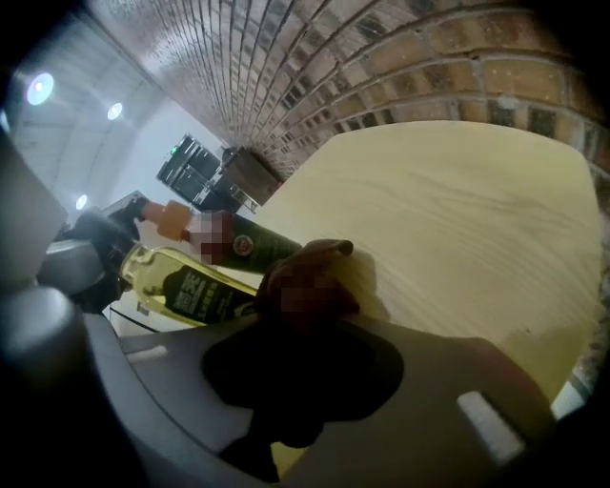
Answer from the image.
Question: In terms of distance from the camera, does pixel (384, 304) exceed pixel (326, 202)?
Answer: No.

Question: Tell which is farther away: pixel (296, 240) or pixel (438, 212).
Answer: Pixel (296, 240).

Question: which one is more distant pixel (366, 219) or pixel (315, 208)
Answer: Pixel (315, 208).

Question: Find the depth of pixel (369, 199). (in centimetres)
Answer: 17.5 cm.

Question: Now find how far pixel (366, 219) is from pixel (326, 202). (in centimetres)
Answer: 9.0 cm.

